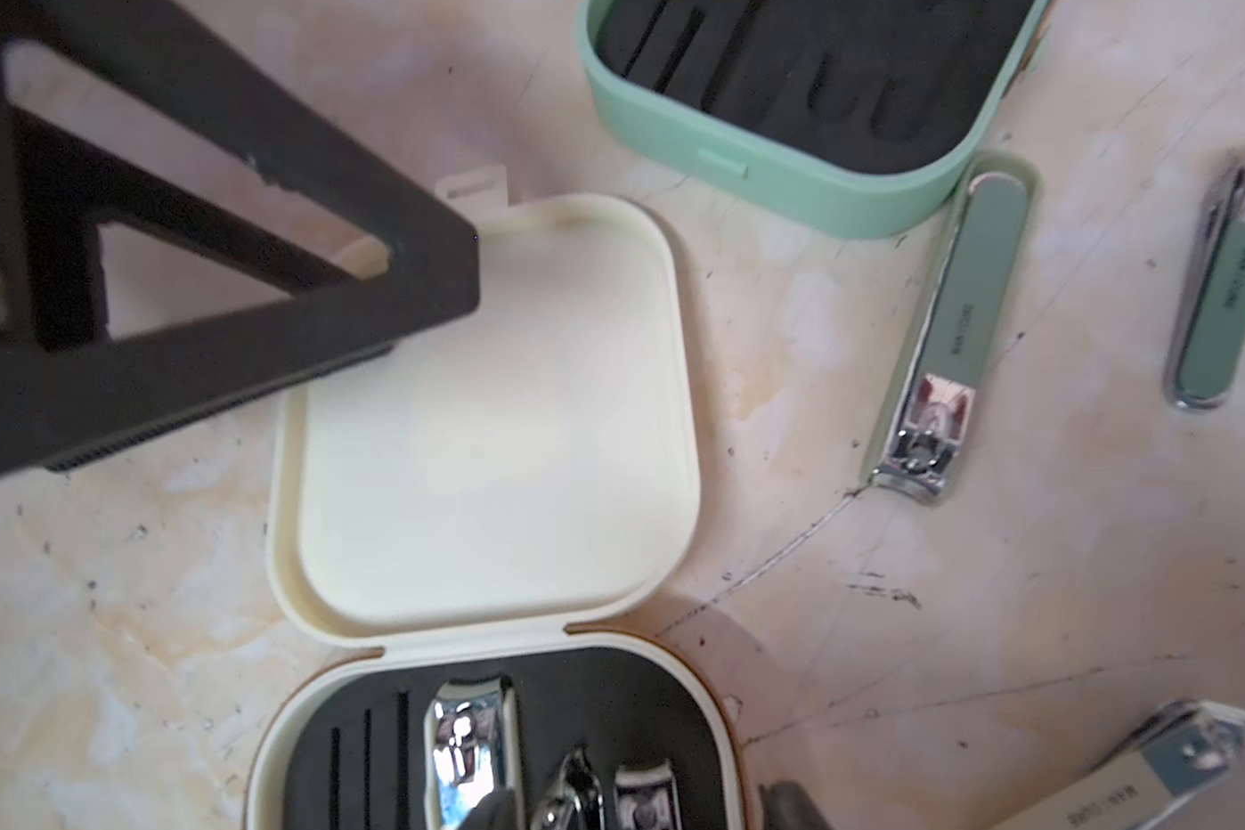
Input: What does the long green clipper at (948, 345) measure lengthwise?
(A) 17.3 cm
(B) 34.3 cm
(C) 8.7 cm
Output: C
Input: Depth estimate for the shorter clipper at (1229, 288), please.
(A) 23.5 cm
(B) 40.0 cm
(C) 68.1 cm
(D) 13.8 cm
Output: D
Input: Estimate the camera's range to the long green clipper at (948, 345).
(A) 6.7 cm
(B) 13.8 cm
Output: B
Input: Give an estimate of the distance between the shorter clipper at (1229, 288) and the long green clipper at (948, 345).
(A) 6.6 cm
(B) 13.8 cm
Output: A
